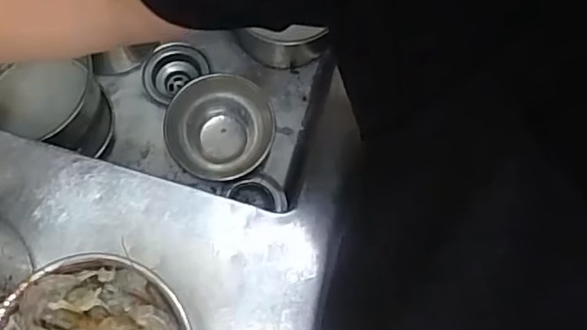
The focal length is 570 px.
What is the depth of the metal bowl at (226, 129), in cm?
91.3
